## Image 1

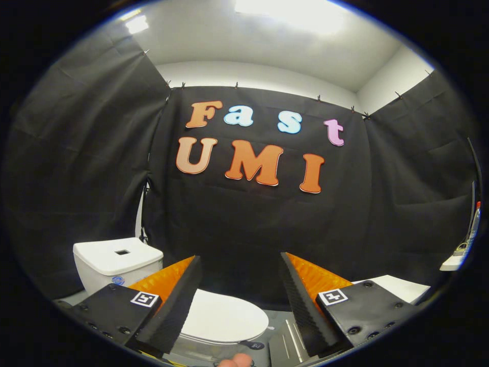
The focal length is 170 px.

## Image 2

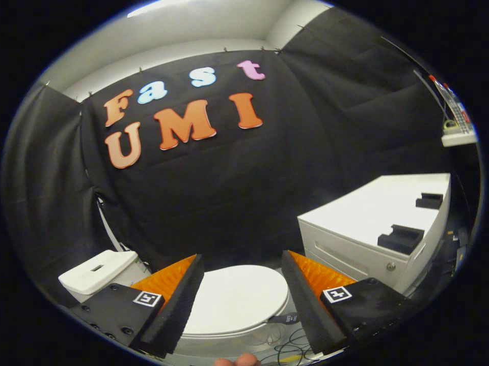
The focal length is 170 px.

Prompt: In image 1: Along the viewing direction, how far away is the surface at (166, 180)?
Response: Maybe 1.216 m.

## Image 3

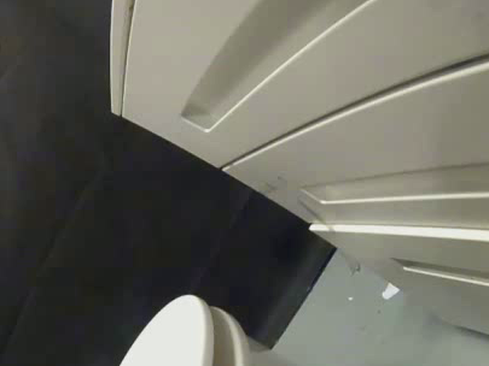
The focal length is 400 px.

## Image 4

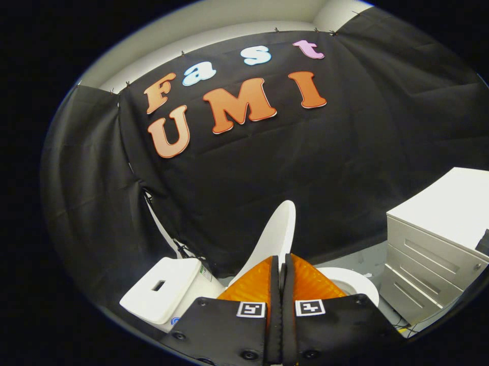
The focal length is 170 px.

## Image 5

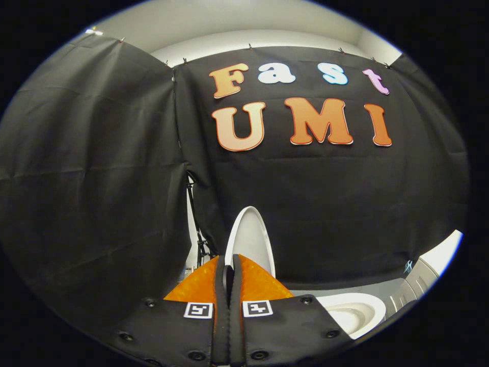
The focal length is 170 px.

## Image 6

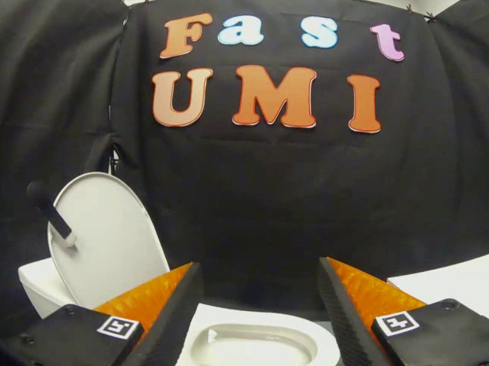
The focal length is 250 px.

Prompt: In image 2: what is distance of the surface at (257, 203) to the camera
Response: Looks like 0.865 m.

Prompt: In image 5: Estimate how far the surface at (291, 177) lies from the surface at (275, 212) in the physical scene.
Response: Around 0.244 m.

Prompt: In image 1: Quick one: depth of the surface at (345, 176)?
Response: It's about 1.050 m away.

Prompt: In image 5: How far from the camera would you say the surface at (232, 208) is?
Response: Looks like 1.018 m.

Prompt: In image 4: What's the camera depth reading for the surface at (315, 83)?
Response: Around 0.744 m.

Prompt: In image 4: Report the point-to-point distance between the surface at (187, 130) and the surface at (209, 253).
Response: My estimate is 0.965 m.

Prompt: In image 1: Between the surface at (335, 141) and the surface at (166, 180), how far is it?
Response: My estimate is 1.361 m.

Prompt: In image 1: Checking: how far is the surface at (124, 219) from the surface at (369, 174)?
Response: They're about 1.957 m apart.

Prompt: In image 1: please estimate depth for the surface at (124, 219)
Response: 1.033 m from the camera.

